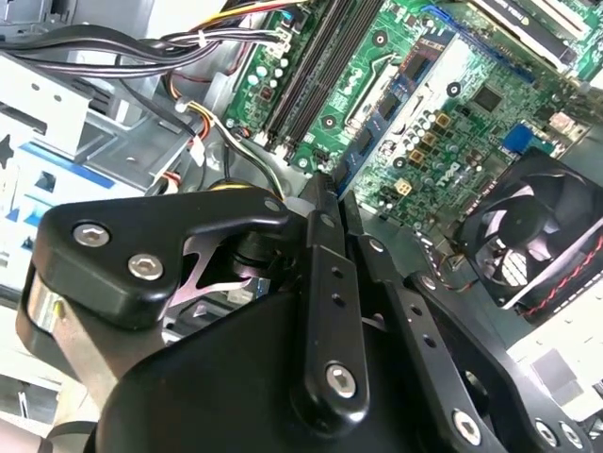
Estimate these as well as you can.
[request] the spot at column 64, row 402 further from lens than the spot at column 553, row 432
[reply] Yes.
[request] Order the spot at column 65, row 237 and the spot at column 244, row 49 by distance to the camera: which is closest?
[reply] The spot at column 65, row 237.
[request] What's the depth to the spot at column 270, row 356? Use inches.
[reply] 2.9 inches.
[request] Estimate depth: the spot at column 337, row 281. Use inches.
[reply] 3.6 inches.
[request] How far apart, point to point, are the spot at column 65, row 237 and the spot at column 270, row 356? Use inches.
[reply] 1.8 inches.
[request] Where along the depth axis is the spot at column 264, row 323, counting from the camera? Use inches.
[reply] 3.1 inches.
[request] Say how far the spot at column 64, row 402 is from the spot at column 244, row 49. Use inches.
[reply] 18.4 inches.
